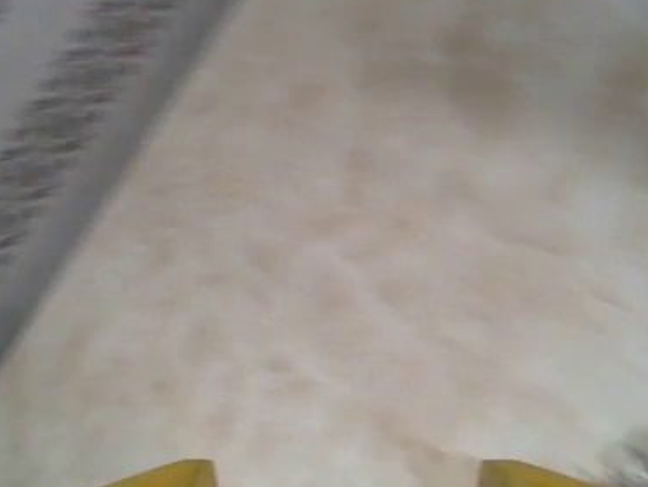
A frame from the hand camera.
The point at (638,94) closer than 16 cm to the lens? No.
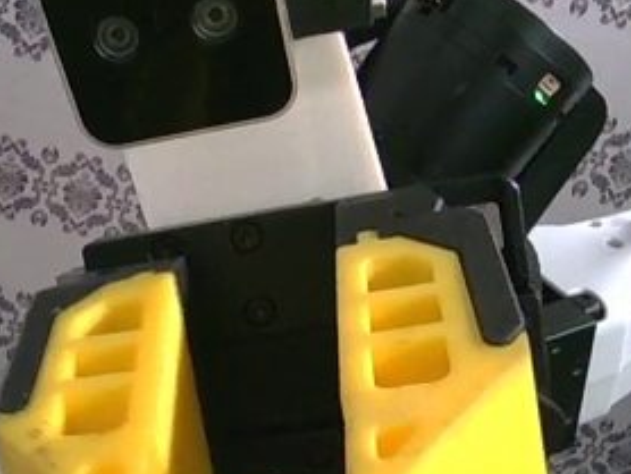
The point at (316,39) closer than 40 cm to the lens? Yes.
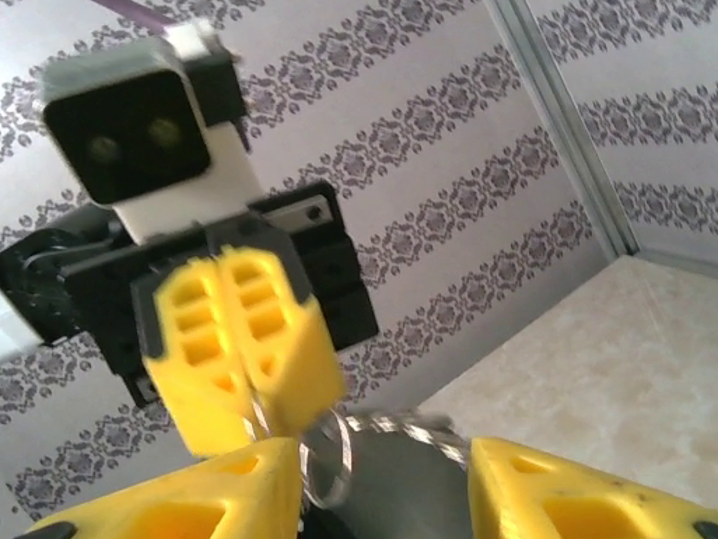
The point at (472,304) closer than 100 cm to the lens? Yes.
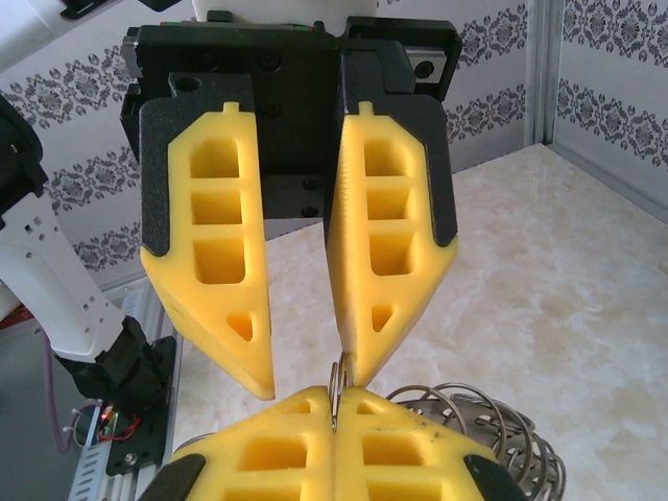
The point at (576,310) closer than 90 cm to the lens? Yes.
